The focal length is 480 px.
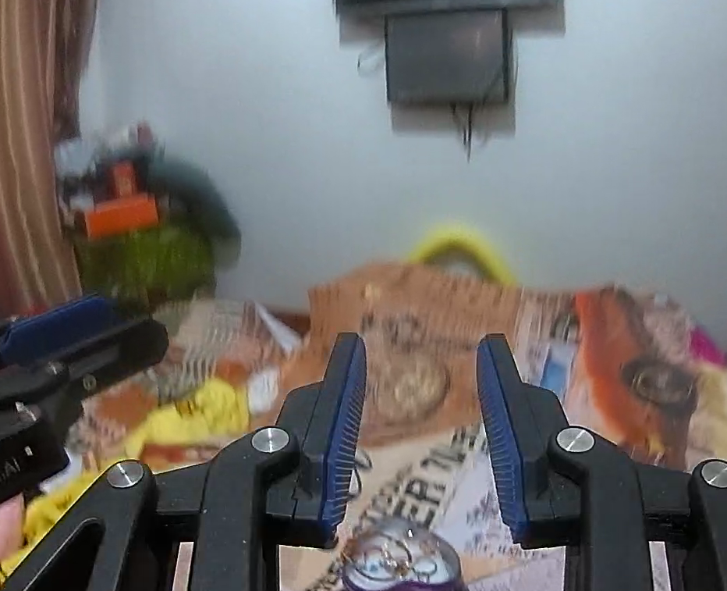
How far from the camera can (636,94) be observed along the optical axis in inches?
48.12

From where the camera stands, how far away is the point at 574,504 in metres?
0.07

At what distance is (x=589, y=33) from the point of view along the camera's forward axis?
120.2 centimetres

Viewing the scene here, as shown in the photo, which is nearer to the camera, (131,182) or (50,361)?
(50,361)

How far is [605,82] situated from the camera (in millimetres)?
1245

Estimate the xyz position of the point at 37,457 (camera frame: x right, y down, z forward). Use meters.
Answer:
(-0.093, 0.049, 0.108)

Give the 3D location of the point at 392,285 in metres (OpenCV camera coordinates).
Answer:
(0.057, -0.020, 0.937)

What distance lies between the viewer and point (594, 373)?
0.76 m

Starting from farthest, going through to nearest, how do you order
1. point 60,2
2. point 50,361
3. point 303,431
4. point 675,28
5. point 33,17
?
point 60,2, point 33,17, point 675,28, point 50,361, point 303,431

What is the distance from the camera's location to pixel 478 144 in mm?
1476

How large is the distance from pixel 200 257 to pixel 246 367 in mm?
938

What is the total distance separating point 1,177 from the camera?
1.46 metres

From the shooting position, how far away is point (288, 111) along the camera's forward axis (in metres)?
1.67

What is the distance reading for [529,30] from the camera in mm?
1270

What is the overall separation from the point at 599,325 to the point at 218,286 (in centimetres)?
168.2

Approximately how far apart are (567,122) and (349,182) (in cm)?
78.3

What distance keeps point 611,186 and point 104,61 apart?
2.30 m

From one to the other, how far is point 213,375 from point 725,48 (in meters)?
1.76

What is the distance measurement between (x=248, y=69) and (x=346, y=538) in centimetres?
169.7

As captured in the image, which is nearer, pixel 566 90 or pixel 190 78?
pixel 566 90

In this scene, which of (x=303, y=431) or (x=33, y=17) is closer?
(x=303, y=431)

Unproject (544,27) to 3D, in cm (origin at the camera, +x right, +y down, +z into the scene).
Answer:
(55.2, -82.1, 124.9)

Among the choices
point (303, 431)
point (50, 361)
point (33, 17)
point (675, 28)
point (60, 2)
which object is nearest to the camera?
point (303, 431)
